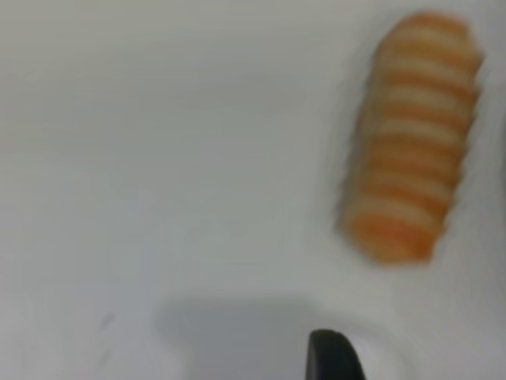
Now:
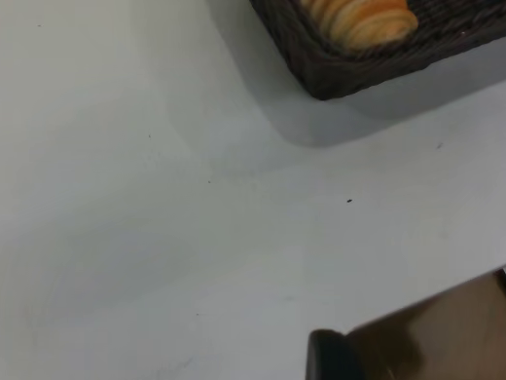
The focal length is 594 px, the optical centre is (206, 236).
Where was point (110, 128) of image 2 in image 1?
[316, 287]
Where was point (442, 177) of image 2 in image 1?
out of view
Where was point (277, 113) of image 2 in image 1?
out of view
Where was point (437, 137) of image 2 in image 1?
out of view
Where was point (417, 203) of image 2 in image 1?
out of view
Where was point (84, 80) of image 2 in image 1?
[304, 210]
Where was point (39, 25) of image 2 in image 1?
[272, 115]
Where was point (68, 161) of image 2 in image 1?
[254, 314]
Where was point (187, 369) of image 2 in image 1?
out of view
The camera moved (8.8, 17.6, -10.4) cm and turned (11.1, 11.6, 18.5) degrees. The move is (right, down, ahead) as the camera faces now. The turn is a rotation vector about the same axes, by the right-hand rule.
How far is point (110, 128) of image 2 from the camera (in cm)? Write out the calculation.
In image 1: (316, 287)
Lens distortion: small
With the camera's turn undone = (316, 287) rotated by (-11.1, -11.6, -18.5) degrees = (227, 383)
Parallax in y = 383 - 128 = 255 px
Pixels from centre = 383 - 236 = 147 px
Depth = (focal length × move down - pixels from centre × move ahead) / parallax = (594 × 17.6 - 147 × (-10.4)) / 255 = (10454.4 - (-1528.8)) / 255 = 11983.2 / 255 = 47.0 cm
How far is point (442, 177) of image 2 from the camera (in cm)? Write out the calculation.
In image 1: out of view, so can't triangulate
Depth ≈ 45.8 cm
